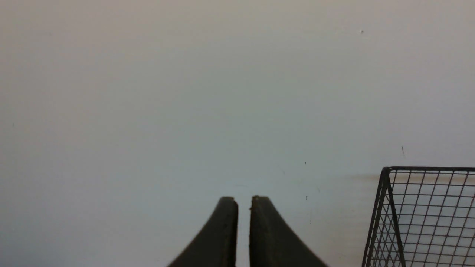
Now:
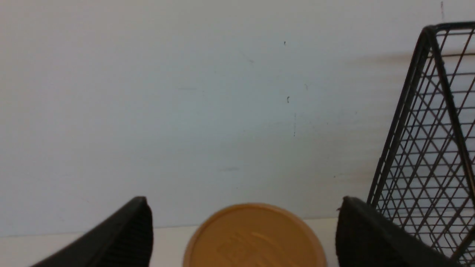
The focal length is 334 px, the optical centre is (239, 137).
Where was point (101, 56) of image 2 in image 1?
[187, 170]
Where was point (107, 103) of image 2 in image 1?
[183, 197]
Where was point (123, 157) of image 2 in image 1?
[185, 233]
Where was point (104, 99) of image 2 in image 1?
[182, 195]
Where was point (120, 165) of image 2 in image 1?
[181, 239]
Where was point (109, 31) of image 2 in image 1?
[195, 157]
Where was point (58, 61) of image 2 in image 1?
[162, 171]
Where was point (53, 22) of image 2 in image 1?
[165, 151]
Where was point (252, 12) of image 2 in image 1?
[277, 152]
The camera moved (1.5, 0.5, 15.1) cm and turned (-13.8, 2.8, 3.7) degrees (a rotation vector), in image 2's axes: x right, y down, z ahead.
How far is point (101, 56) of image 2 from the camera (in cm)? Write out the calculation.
In image 1: (187, 170)
Lens distortion: small
With the camera's turn undone = (187, 170) rotated by (13.8, -2.8, -3.7) degrees = (169, 93)
Disparity in x = 169 - 101 = 68 px
Pixels from centre = 169 - 239 = -70 px
Depth = (focal length * move right - pixels from centre * move ahead) / disparity = (334 * 1.5 - (-70) * 15.1) / 68 = (501 - (-1057)) / 68 = 1558 / 68 = 22.9 cm
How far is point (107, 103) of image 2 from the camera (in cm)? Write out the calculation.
In image 1: (183, 197)
Lens distortion: small
With the camera's turn undone = (183, 197) rotated by (13.8, -2.8, -3.7) degrees = (168, 120)
Disparity in x = 168 - 107 = 61 px
Pixels from centre = 168 - 239 = -71 px
Depth = (focal length * move right - pixels from centre * move ahead) / disparity = (334 * 1.5 - (-71) * 15.1) / 61 = (501 - (-1072.1)) / 61 = 1573.1 / 61 = 25.8 cm
